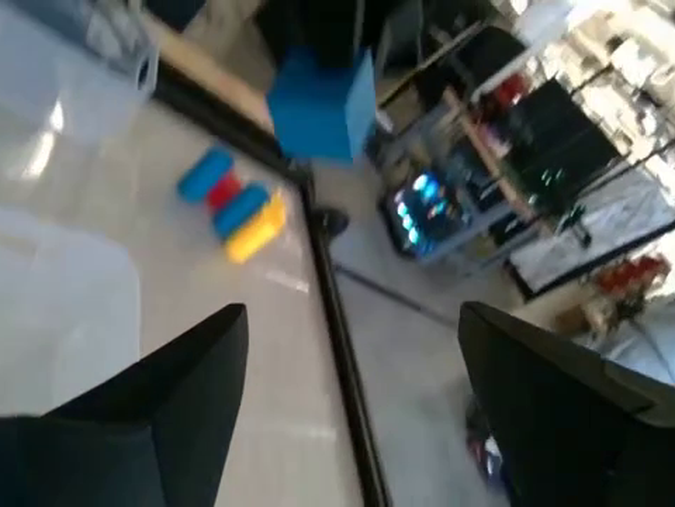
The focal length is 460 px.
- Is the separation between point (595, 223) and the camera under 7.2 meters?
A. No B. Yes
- B
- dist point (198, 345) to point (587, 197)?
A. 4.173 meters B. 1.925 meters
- A
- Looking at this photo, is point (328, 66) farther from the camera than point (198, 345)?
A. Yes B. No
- A
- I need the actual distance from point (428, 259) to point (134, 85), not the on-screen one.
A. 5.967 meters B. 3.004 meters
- B
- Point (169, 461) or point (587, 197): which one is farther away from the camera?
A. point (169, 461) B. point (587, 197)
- B
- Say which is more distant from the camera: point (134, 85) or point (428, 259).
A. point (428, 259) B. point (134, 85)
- A
